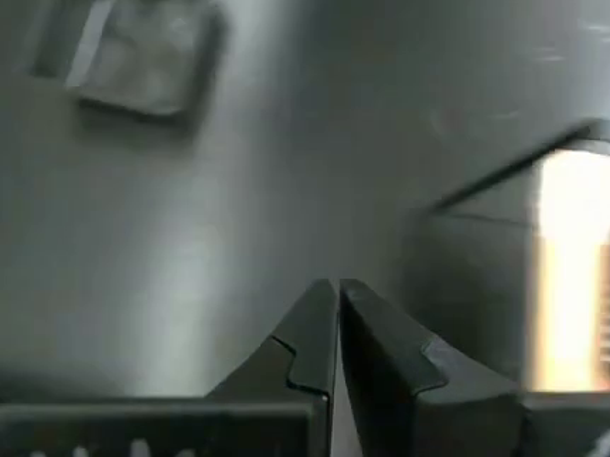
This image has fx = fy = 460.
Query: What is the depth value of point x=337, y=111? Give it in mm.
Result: 398 millimeters.
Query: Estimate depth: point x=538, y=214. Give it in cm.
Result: 25.0 centimeters.
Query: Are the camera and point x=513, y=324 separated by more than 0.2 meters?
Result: Yes.
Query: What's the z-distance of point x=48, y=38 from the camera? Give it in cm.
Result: 37.9 centimeters.
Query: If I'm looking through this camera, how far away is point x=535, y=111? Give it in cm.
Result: 42.1 centimeters.
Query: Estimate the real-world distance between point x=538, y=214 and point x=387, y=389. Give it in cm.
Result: 21.8 centimeters.
